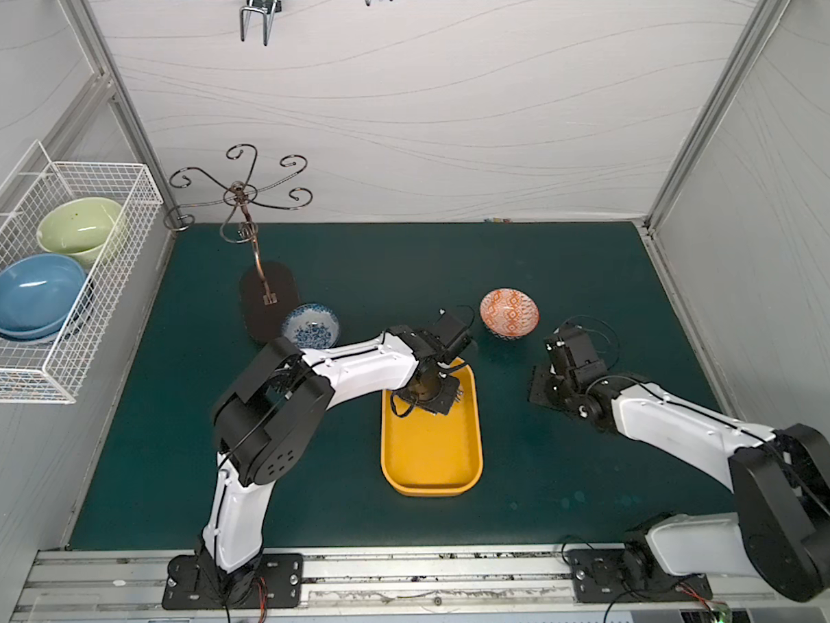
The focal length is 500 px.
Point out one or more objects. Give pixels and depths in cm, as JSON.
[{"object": "red white patterned bowl", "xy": [509, 312], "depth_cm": 105.8}, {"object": "metal mug tree stand", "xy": [242, 196], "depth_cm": 83.9}, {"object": "black cable right base", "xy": [615, 592], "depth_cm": 74.0}]
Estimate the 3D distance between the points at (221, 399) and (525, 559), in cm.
55.9
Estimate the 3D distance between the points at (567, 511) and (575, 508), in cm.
1.5
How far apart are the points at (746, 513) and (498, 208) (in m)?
0.884
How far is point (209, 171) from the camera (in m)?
0.863
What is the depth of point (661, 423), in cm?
57.2
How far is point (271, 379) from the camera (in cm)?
52.7
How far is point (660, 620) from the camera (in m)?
0.723
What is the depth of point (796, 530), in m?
0.432
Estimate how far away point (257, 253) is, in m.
0.943
